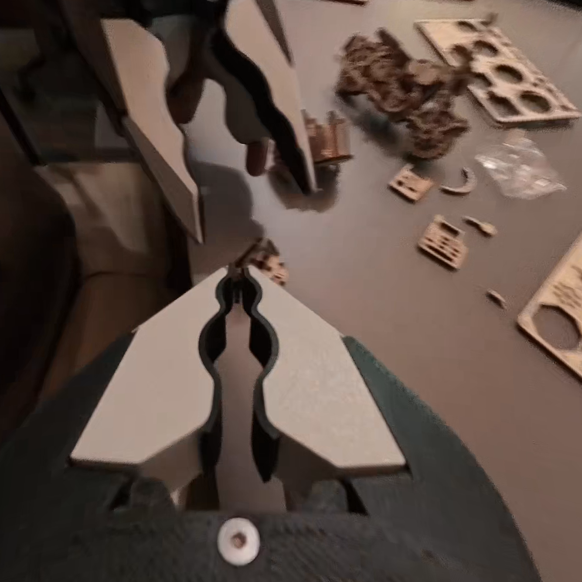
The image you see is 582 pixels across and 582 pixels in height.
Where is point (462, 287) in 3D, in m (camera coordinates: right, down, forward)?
(0.109, -0.001, 0.252)

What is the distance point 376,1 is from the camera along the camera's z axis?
0.419 m

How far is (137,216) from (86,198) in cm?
5.0

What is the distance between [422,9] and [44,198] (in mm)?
454

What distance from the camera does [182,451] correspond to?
0.064 meters

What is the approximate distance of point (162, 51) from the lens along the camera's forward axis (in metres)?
0.156

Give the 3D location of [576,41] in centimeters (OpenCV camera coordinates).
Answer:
(31.6, -28.3, 46.3)

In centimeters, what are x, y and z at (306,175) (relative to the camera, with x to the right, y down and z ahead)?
(0.5, -6.3, 19.9)

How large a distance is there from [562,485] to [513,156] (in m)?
0.247

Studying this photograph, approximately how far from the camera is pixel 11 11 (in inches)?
8.23

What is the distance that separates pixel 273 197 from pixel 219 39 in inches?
3.92

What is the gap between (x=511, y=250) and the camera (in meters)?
0.278

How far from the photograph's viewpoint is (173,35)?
18.4cm

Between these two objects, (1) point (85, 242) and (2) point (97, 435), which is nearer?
(2) point (97, 435)

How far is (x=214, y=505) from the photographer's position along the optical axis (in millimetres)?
160

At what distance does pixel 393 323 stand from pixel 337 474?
0.561 ft

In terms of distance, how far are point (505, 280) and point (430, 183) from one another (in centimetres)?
9.0

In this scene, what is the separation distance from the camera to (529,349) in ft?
0.790

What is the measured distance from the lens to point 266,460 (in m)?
0.075

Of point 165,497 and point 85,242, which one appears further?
point 85,242
